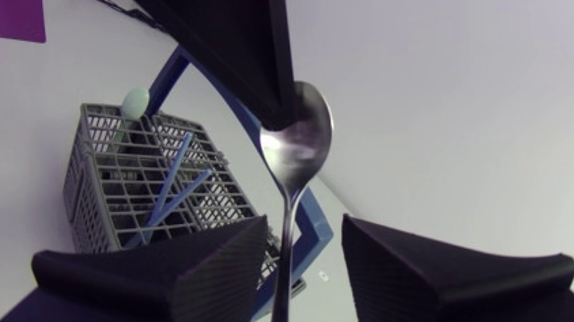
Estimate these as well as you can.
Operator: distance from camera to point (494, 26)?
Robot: 52.6 cm or so.
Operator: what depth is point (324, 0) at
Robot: Looks like 73.7 cm.
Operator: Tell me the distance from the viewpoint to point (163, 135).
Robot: Somewhere near 27.9 cm.
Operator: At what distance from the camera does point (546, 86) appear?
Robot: It's roughly 48.0 cm from the lens.
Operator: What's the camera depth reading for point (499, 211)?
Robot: Its depth is about 55.9 cm.
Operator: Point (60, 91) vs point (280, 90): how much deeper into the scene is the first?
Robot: Around 28.7 cm, I think.
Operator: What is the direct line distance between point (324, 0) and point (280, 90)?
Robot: Just about 76.6 cm.
